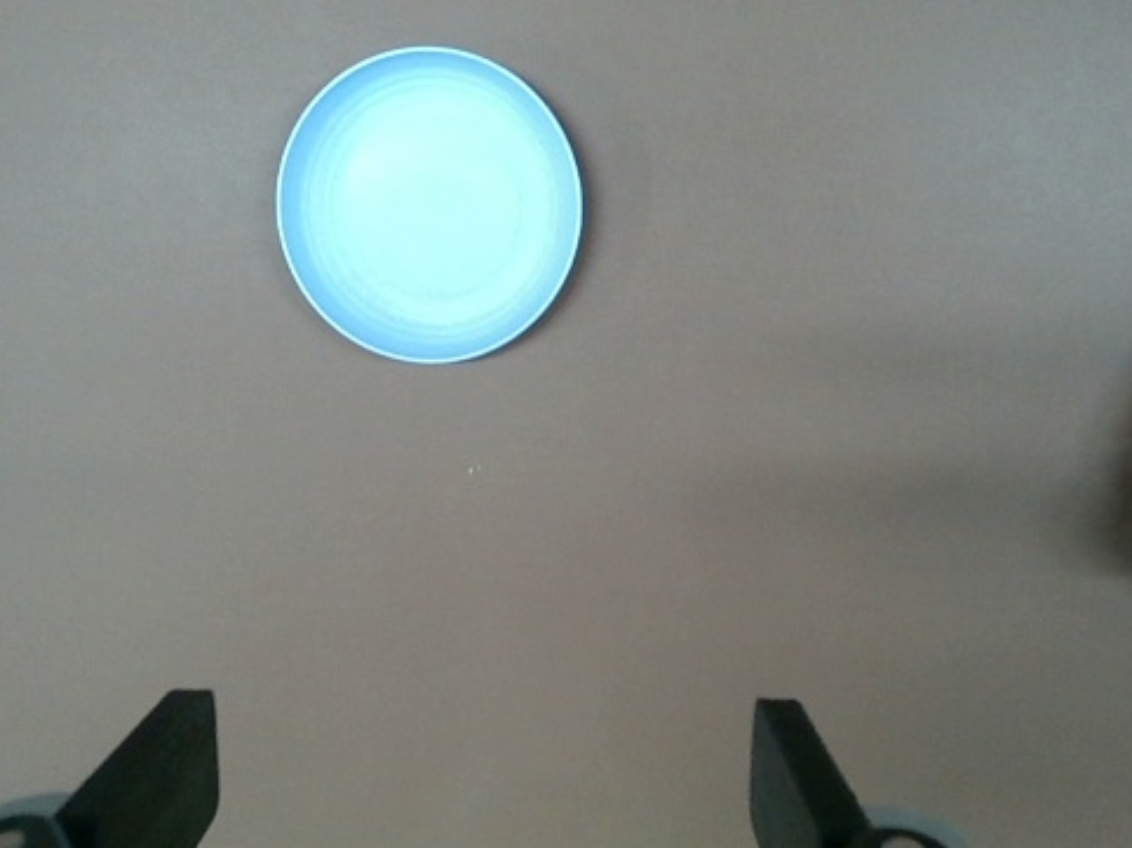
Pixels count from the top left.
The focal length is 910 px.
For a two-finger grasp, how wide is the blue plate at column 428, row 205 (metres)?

~0.200 m

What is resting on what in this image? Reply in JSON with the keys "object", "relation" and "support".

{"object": "plate", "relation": "on", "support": "greyish-brown surface"}

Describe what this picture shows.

A round, light blue plate rests on a plain greyish-brown surface, with the two dark fingers of a gripper showing at the bottom edge.

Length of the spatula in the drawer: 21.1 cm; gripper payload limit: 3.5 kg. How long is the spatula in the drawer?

21.1 cm

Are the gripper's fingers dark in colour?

Yes, they're dark.

